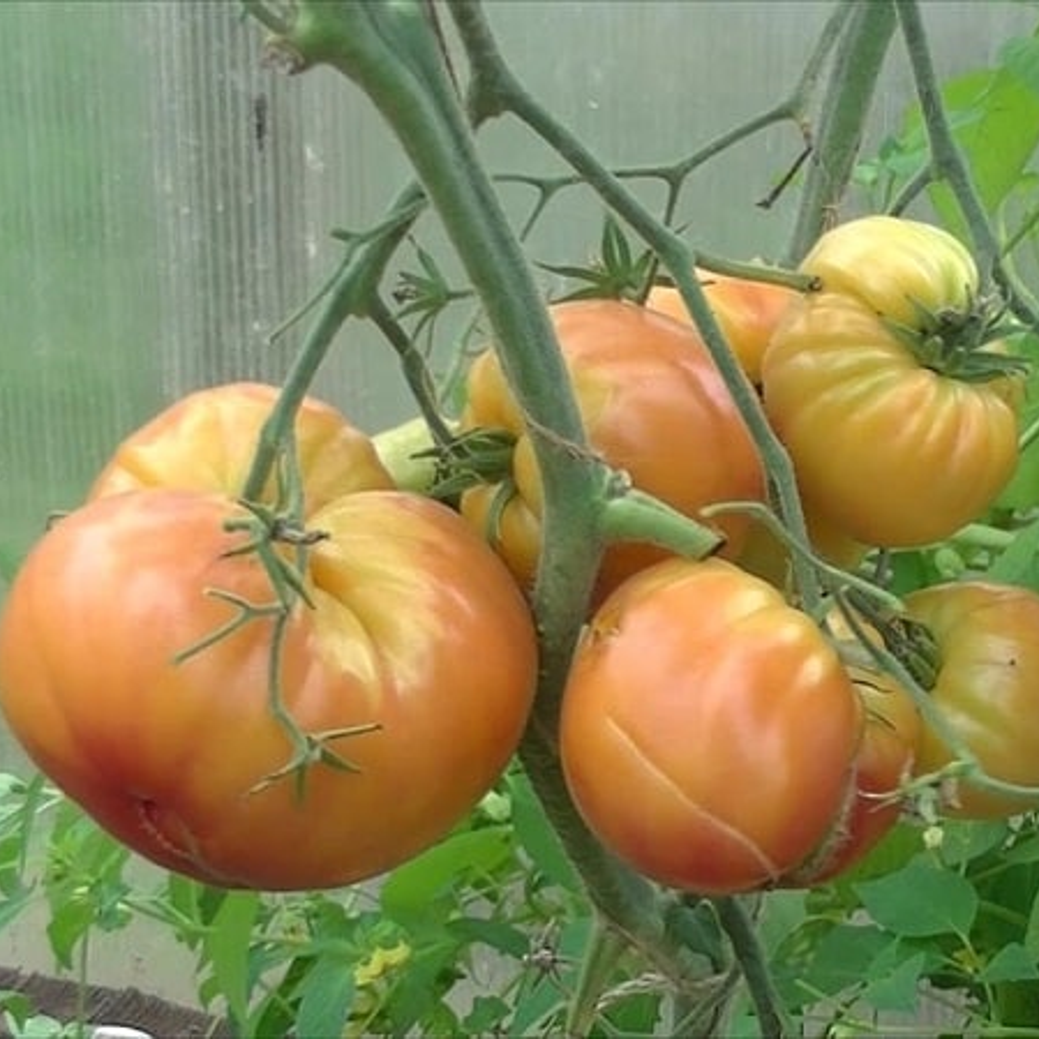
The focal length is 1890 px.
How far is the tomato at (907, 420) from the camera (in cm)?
36.9
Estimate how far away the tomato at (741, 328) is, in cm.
39.7
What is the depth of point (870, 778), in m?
0.351
